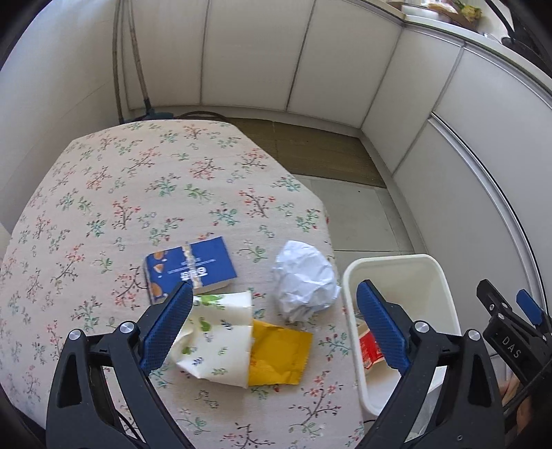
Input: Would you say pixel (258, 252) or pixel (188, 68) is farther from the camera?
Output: Pixel (188, 68)
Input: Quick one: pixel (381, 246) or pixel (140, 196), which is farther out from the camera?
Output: Pixel (381, 246)
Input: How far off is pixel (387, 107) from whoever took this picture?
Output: Approx. 73.5 centimetres
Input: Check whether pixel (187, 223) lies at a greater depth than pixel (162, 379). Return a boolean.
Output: True
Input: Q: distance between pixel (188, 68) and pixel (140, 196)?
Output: Approx. 76.2 centimetres
